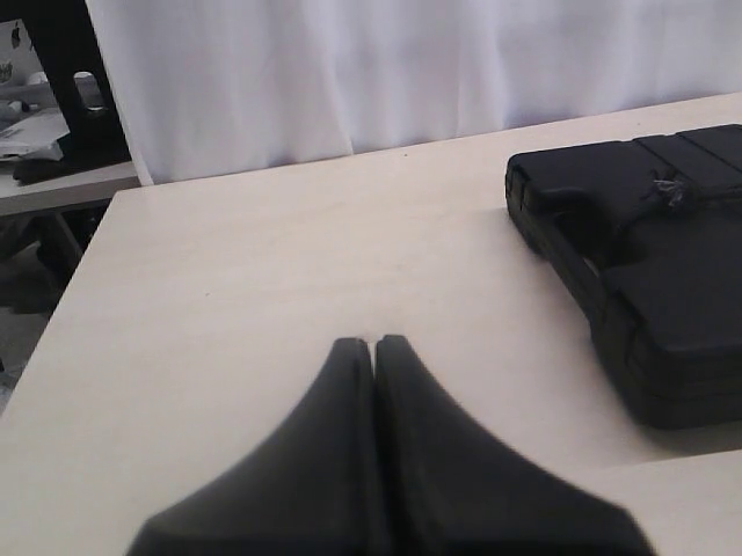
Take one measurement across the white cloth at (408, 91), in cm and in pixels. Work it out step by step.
Actual span ≈ 71.5 cm
Edge pixels: (114, 91), (730, 91)
Span in pixels = 730 − 114 = 616 px
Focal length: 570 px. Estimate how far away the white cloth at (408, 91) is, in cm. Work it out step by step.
Depth = focal length × actual span ÷ span in pixels = 570 × 71.5 ÷ 616 = 66.2 cm
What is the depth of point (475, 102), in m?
0.66
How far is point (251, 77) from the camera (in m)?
0.60
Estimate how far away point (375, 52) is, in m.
0.61
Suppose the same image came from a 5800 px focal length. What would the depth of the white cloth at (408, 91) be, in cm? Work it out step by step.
Depth = focal length × actual span ÷ span in pixels = 5800 × 71.5 ÷ 616 = 673.2 cm
